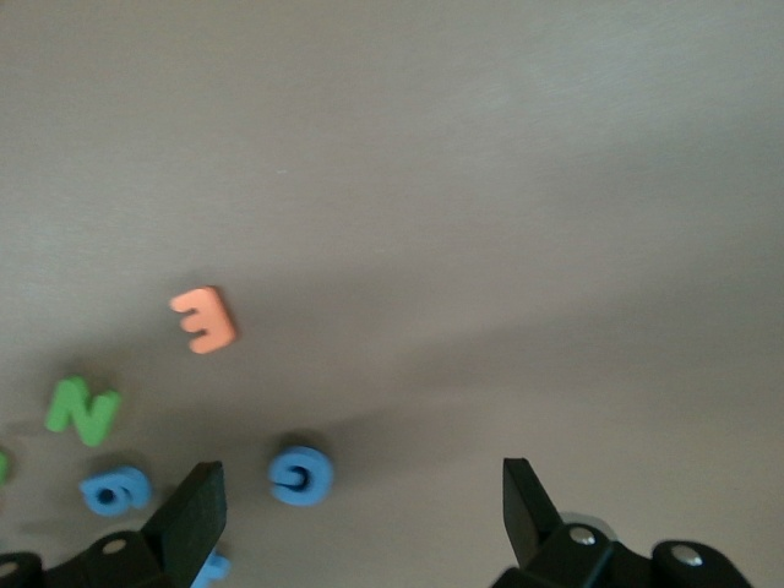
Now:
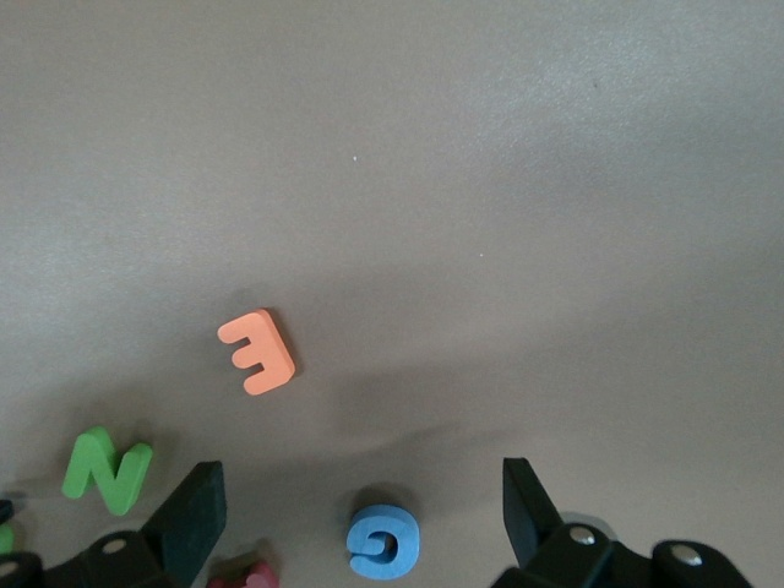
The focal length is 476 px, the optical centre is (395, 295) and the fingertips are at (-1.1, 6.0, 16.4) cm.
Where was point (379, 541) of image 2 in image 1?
[296, 474]
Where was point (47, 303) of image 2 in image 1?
[37, 275]
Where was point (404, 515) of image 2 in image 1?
[320, 455]
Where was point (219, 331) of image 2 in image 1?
[171, 302]
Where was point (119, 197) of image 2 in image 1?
[98, 194]
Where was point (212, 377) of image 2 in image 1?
[165, 339]
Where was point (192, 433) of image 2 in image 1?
[150, 382]
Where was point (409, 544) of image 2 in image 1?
[322, 478]
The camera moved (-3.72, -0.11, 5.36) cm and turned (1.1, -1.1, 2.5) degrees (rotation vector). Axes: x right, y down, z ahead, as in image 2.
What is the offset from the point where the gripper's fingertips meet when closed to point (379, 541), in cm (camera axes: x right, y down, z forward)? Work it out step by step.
In image 1: (296, 474)
Lens distortion: small
Corrected for the turn = (296, 474) rotated by (-1.1, 1.1, -2.5) degrees = (313, 488)
Parallax in x = 313 - 379 = -66 px
Pixels from centre = 313 - 395 = -82 px
Depth = (focal length * move right - pixels from centre * move ahead) / parallax = (476 * (-3.72) - (-82) * 5.36) / (-66) = (-1770.72 - (-439.52)) / (-66) = -1331.2 / (-66) = 20.2 cm
Right of the camera = (x - centre x) * depth / focal length = (379 - 395) * 20.2 / 476 = -0.7 cm
Down from the camera = (y - centre y) * depth / focal length = (541 - 295) * 20.2 / 476 = 10.4 cm
Offset = (right, down, depth) - fingertips = (-0.7, 10.4, 20.2) - (-1.1, 6.0, 16.4) = (0.4, 4.4, 3.8) cm
Between the fingers? no
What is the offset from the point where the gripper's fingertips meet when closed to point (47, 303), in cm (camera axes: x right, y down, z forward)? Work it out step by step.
In image 1: (37, 275)
Lens distortion: small
Corrected for the turn = (37, 275) rotated by (-1.1, 1.1, -2.5) degrees = (51, 300)
Parallax in x = 51 - 47 = 4 px, too small to triangulate
Depth by eye ~ 19.3 cm
Right of the camera ~ -14.3 cm
Down from the camera ~ 0.3 cm
Offset = (right, down, depth) - fingertips = (-14.3, 0.3, 19.3) - (-1.1, 6.0, 16.4) = (-13.2, -5.7, 2.9) cm
Between the fingers? no
